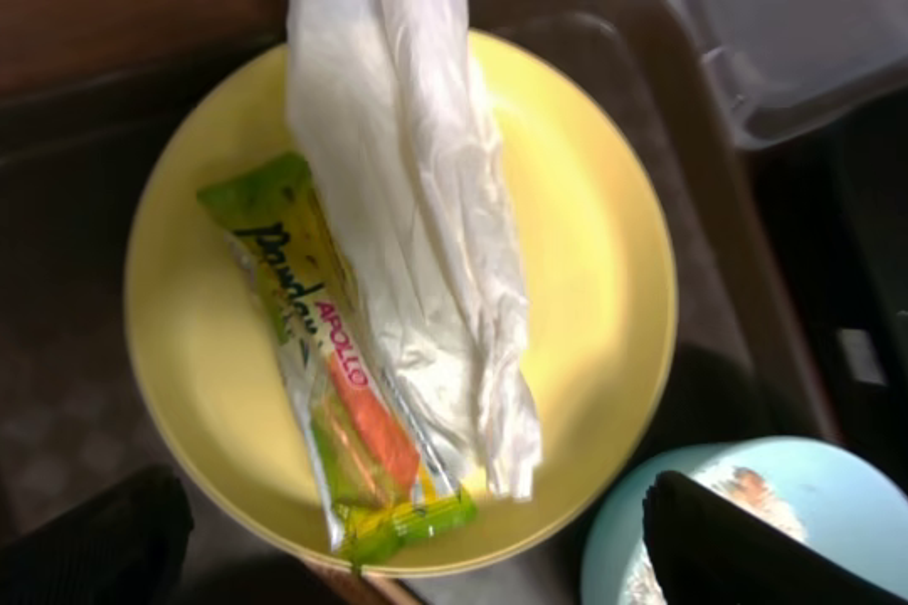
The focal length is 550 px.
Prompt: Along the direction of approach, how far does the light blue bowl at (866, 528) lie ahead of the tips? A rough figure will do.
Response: 7 cm

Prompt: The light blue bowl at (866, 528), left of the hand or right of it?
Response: right

